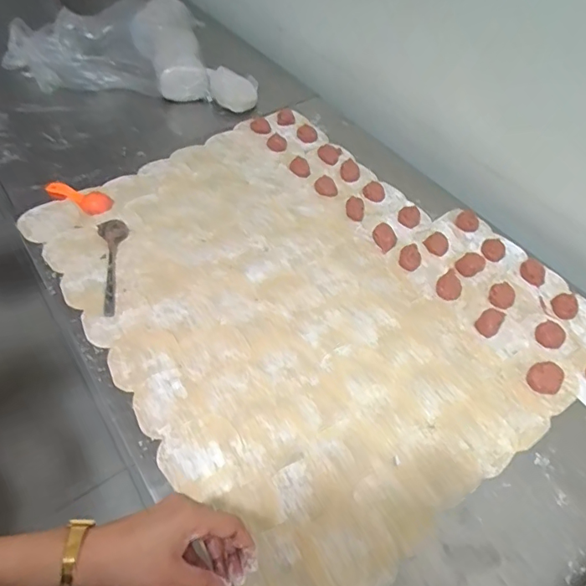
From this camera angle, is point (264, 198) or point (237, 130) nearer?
point (264, 198)

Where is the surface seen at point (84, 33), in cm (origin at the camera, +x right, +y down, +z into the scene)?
(-36.3, -45.2, 84.4)

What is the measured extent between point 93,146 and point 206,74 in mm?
240

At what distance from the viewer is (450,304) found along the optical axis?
0.648 m

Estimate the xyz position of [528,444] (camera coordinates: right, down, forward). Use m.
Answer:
(0.258, 0.167, 0.532)

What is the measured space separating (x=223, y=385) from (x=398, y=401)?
203 mm

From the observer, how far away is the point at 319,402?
0.556m

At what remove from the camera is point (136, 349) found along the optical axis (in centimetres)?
60.1

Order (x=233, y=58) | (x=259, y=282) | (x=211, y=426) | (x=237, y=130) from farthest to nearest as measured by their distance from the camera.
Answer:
1. (x=233, y=58)
2. (x=237, y=130)
3. (x=259, y=282)
4. (x=211, y=426)

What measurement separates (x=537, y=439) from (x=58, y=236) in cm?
68.5

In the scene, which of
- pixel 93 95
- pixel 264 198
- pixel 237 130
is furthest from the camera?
pixel 93 95

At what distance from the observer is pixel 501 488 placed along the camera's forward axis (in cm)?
50.4

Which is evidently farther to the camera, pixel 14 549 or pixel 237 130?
pixel 237 130

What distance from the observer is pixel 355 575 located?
452 mm

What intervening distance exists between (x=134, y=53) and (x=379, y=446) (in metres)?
0.834

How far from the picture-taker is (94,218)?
72.6 centimetres

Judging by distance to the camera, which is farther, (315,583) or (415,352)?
(415,352)

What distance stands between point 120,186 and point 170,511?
21.21 inches

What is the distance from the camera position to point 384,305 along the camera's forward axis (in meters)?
0.643

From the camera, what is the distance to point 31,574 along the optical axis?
33.7cm

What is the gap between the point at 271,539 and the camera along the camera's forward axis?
18.40 inches

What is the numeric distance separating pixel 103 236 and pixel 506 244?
59.3 cm

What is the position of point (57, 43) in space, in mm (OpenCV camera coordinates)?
(-427, -452, 879)
